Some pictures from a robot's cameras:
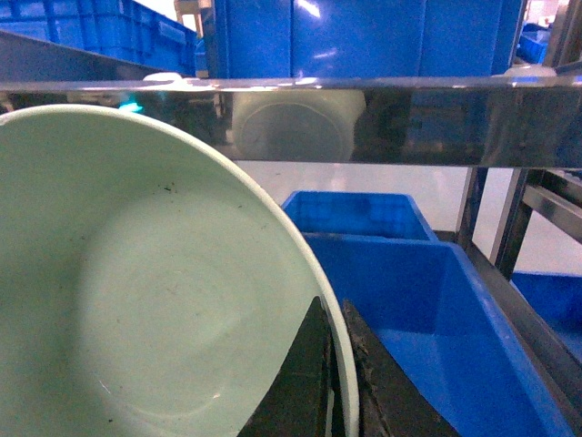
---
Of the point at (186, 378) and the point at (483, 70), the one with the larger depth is the point at (483, 70).
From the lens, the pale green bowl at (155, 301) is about 11.9cm away.
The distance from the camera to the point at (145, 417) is 12.0cm.
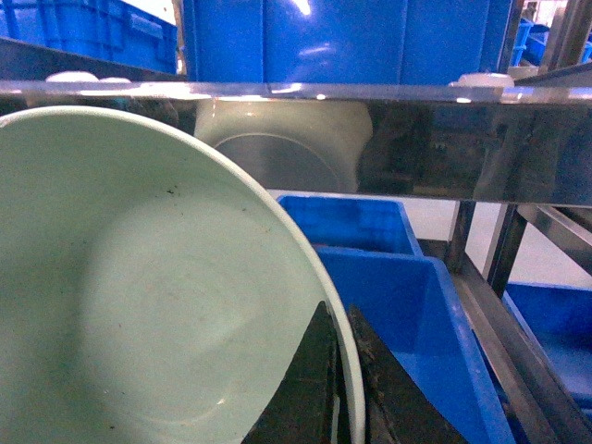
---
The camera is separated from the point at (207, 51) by 53.5cm.
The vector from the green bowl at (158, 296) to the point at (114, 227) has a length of 2.5cm.
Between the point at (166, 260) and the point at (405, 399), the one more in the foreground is the point at (405, 399).
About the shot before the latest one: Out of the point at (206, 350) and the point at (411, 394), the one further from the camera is the point at (206, 350).
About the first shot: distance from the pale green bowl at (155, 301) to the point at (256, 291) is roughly 3.6cm
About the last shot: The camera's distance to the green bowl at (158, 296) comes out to 11.7cm.
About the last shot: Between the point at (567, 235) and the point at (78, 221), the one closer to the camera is the point at (78, 221).
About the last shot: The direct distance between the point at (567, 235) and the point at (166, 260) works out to 71.6cm.
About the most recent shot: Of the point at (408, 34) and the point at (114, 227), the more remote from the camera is the point at (408, 34).
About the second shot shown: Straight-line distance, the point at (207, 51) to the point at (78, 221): 49.8cm.
